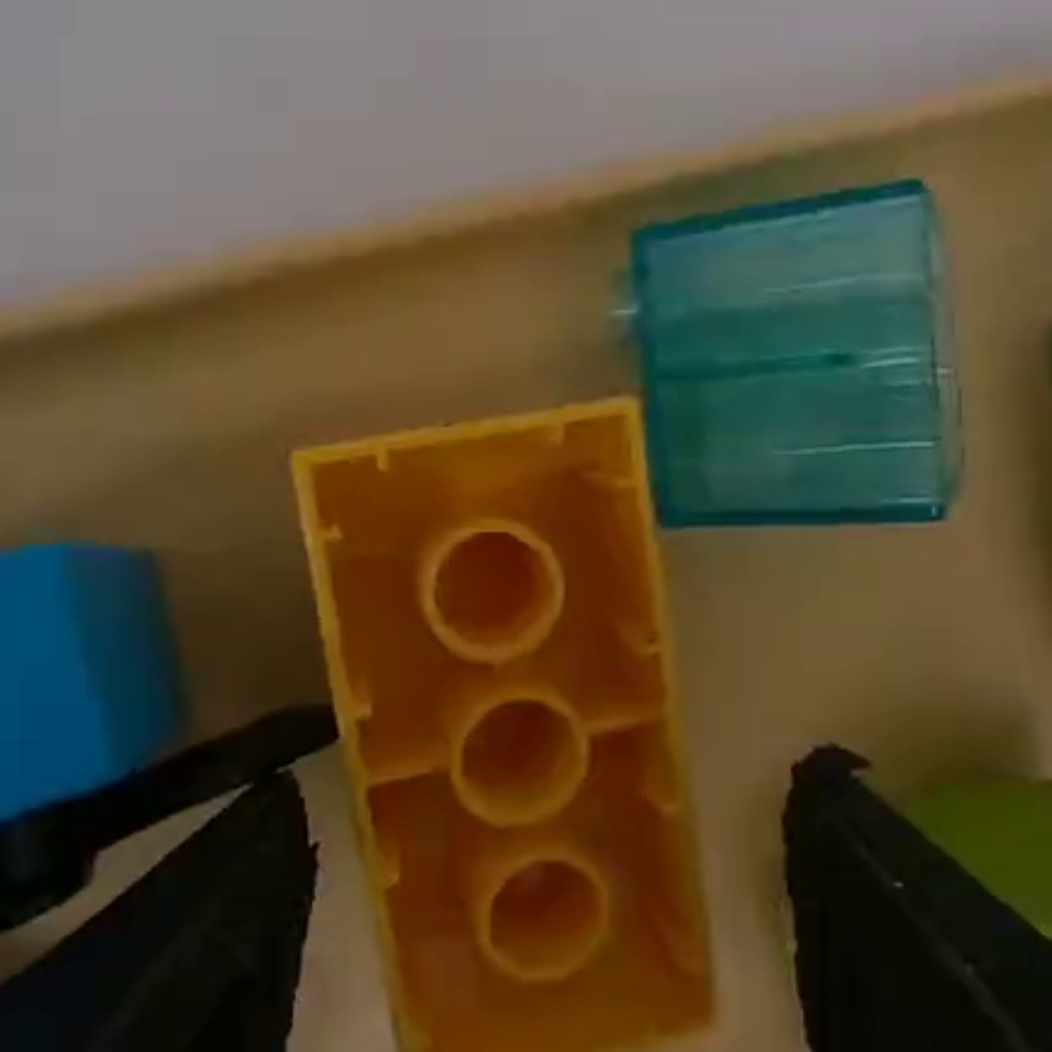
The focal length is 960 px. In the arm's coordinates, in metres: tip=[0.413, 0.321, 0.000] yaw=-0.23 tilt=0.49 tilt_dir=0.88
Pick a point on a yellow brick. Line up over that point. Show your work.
Yellow brick: at (521, 723)
Where the gripper would land: (553, 821)
Error right in the image ≈ -0.004 m
Error up in the image ≈ 0.011 m
Image right, in the arm's axes = (cos(yaw), sin(yaw)) = (cos(-0.23), sin(-0.23)) = (0.974, -0.228)
Image up, in the arm's axes = (-sin(yaw), cos(yaw)) = (0.228, 0.974)
Move = error right * image right + error up * image up = -0.004 * (0.974, -0.228) + 0.011 * (0.228, 0.974) = (-0.001, 0.012) m
Goal = tip + move = (0.413, 0.321) + (-0.001, 0.012) = (0.412, 0.333) m
Distance to move = sqrt((-0.001)^2 + 0.012^2) = 0.012 m
Already lined up (within 0.02 m)? 0.012 < 0.02, so yes
